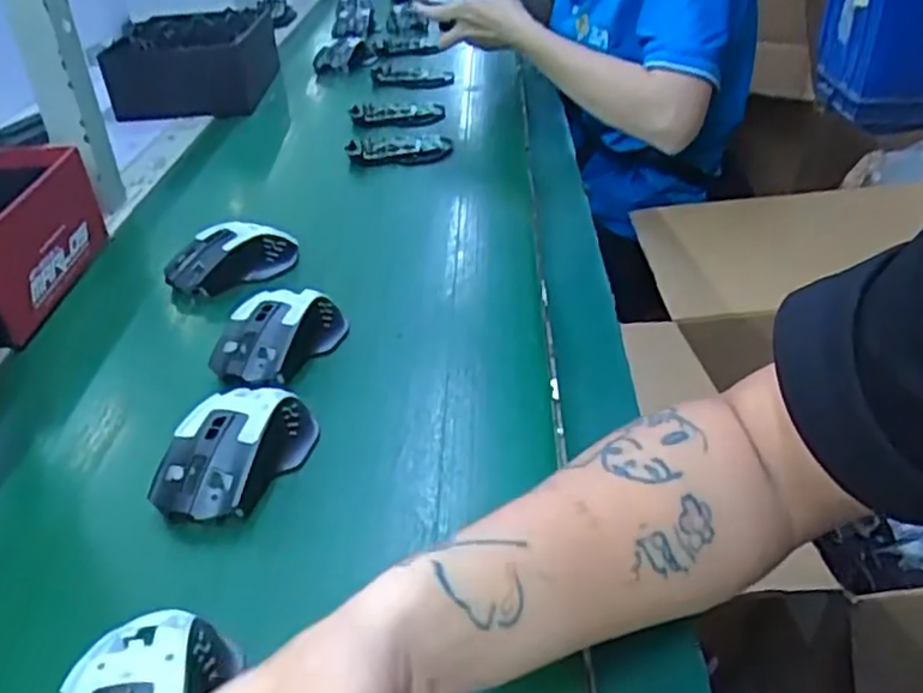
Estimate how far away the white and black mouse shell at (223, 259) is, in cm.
65.0
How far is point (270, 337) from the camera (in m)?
0.536
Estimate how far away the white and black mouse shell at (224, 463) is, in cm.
45.5
